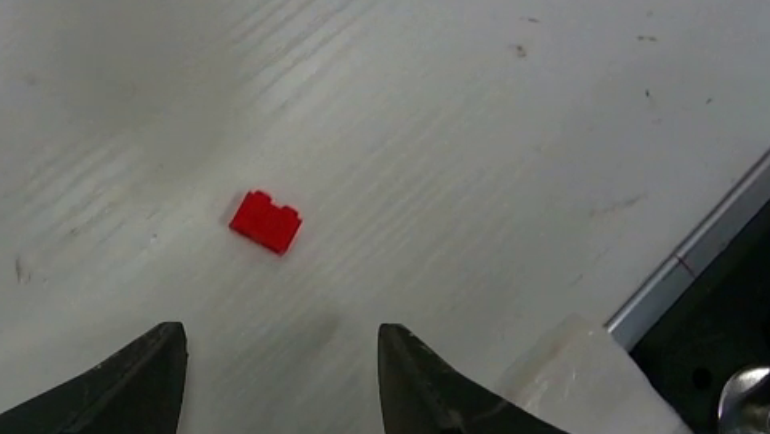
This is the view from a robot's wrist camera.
From this vantage point, how far off is the tiny red lego in inches? No need to be exact.
6
